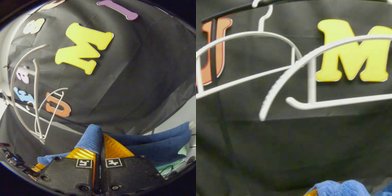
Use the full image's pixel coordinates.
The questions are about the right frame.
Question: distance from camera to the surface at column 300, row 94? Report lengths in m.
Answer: Estimated at 0.649m.

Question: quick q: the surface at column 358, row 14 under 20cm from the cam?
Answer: No.

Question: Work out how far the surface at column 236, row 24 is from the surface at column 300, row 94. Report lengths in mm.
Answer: About 405mm apart.

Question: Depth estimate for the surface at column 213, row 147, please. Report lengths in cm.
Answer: Roughly 69.5cm from the viewpoint.

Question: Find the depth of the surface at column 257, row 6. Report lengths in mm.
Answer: 260mm.

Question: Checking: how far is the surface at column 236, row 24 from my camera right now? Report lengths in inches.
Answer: Somewhere near 20.9in.

